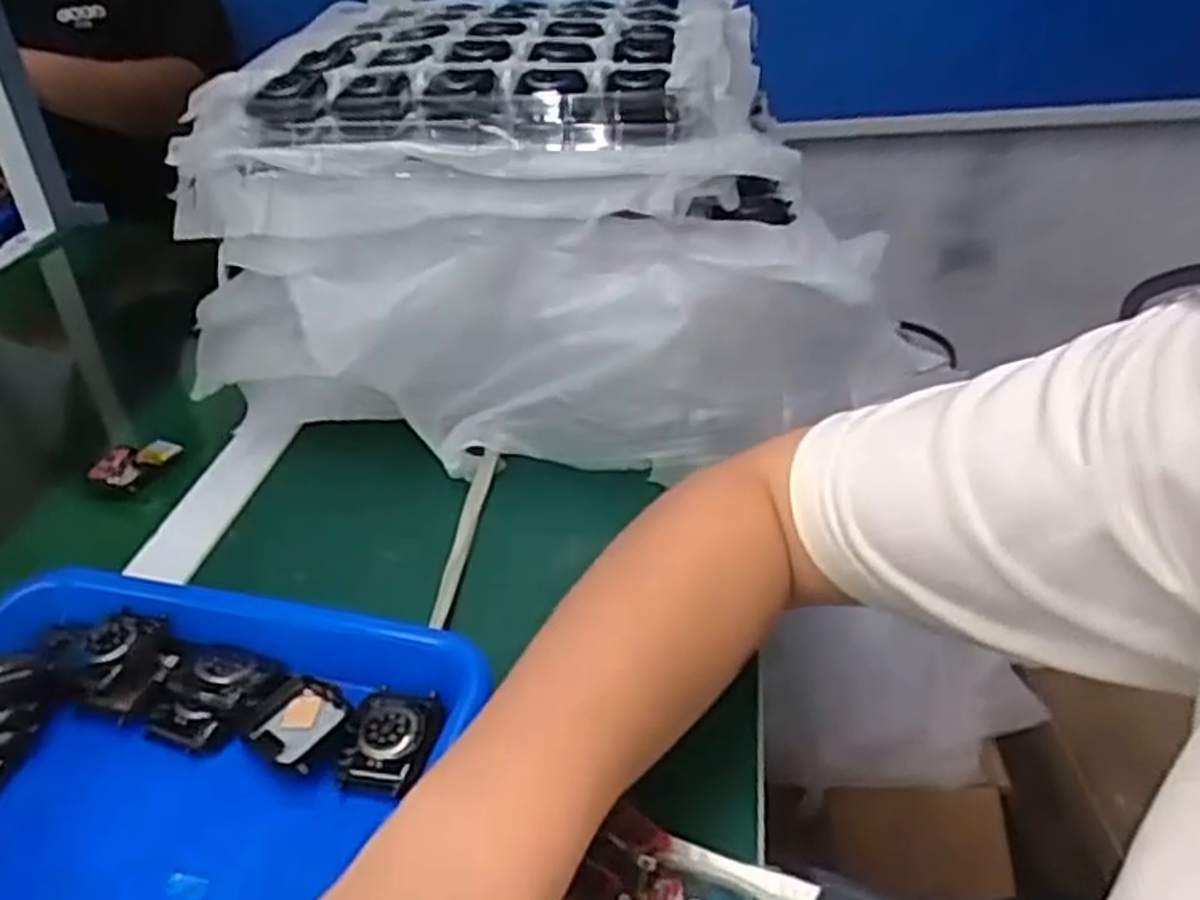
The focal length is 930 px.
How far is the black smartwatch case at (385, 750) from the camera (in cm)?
36.2
